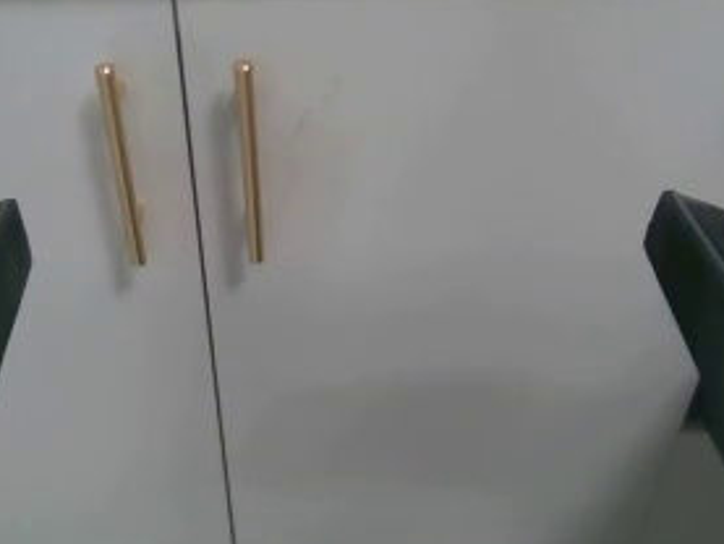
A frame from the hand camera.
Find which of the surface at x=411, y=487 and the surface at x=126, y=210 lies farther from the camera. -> surface at x=411, y=487
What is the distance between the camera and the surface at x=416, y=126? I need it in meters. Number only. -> 0.537
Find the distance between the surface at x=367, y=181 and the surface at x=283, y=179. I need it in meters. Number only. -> 0.055
